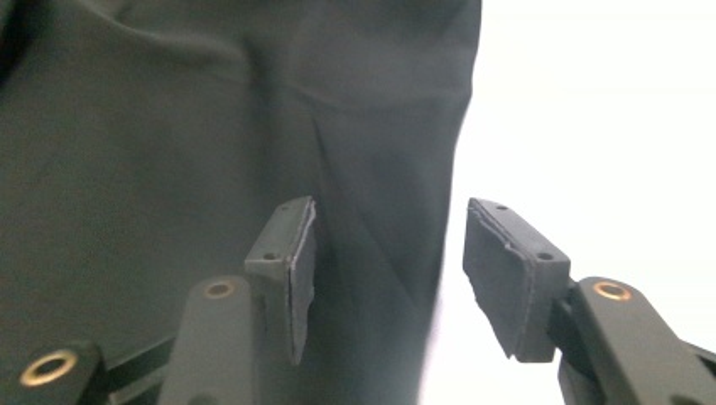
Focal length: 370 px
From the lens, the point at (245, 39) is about 17.8 cm away.
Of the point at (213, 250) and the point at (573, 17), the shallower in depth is the point at (213, 250).
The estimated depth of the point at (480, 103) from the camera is 17.5 cm.
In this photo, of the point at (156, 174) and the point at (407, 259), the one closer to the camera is the point at (407, 259).
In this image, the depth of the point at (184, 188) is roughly 16.1 cm.
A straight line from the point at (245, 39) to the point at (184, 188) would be 7.8 cm long.
